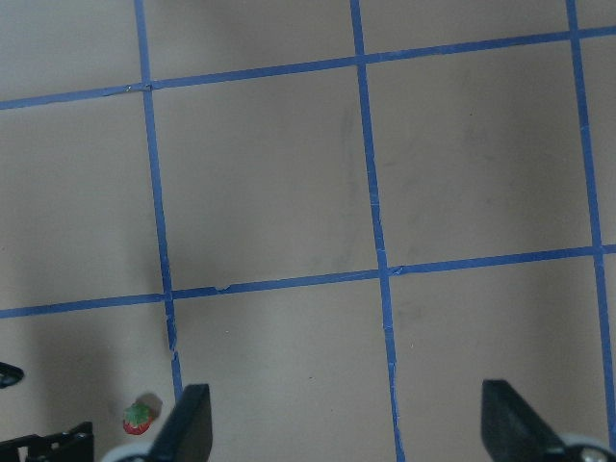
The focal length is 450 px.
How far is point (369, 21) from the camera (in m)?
0.493
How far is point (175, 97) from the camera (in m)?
0.501
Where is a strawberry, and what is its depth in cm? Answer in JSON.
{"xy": [138, 416], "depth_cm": 48.1}
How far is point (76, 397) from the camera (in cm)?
50.9
